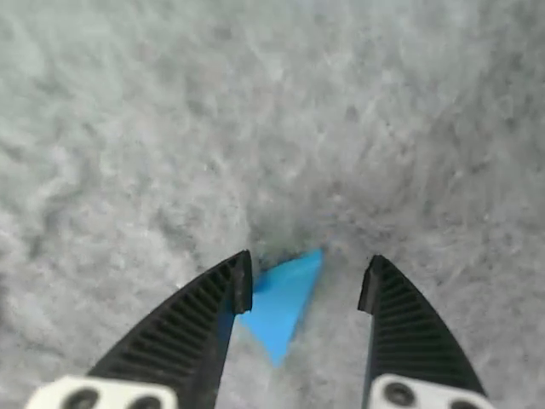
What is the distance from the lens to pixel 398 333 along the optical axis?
3.63 inches

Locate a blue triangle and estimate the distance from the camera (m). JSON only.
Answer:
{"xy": [281, 303], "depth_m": 0.132}

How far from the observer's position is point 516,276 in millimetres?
131

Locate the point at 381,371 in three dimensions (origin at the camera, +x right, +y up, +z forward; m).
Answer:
(0.024, -0.036, 0.081)

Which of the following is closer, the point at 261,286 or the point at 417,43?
the point at 417,43

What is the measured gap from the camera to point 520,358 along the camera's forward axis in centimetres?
14.7

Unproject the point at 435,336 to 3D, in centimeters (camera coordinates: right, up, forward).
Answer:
(3.9, -3.2, 9.1)

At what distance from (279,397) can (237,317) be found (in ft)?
0.143

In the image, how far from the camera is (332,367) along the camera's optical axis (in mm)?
149

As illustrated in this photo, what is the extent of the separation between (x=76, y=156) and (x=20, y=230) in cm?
3.4

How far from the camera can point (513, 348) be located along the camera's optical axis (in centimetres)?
14.5

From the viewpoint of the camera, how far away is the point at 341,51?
4.01 inches

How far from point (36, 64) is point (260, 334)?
10.9 centimetres

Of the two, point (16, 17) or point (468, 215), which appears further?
point (468, 215)

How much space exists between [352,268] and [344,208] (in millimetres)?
23

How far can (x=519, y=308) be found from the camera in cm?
13.7

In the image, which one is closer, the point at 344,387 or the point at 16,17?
the point at 16,17

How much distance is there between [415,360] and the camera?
0.278 ft
